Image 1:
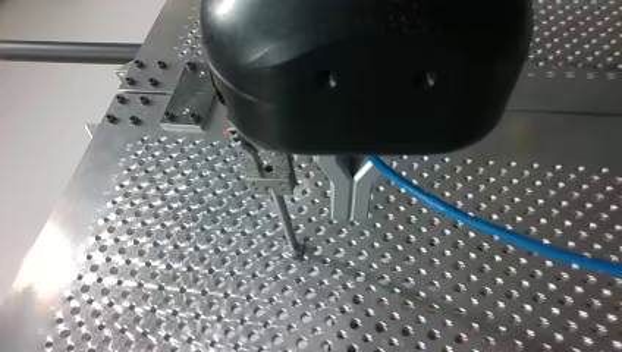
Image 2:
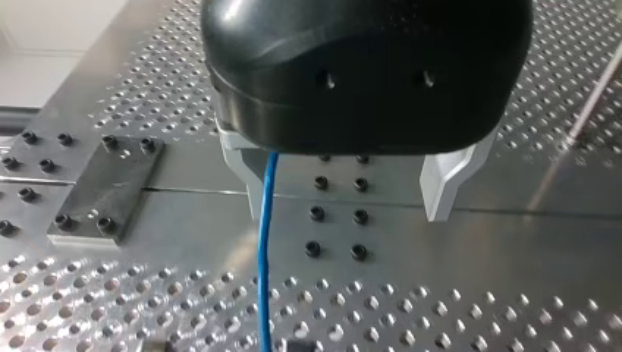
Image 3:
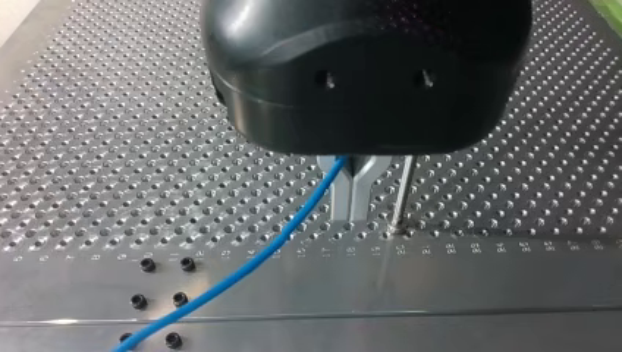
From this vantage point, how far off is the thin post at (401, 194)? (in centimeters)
34.1 cm.
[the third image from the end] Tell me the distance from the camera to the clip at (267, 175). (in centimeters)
29.5 cm.
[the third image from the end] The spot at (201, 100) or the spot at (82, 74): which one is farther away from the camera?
The spot at (82, 74).
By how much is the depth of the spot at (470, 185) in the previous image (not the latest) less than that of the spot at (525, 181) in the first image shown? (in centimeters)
8.2 cm.
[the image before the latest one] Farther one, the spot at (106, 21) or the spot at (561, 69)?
The spot at (106, 21).
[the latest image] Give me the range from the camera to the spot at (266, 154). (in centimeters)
43.3 cm.
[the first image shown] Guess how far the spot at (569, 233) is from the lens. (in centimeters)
38.0 cm.
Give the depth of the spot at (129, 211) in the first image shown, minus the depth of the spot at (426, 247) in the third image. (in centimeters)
8.1 cm.
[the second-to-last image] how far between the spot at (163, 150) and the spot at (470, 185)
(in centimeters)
24.0 cm.
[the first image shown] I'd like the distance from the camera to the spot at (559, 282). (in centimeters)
35.9 cm.
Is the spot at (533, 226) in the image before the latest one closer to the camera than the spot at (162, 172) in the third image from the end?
Yes.
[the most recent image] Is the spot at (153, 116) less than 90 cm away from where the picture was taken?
Yes.
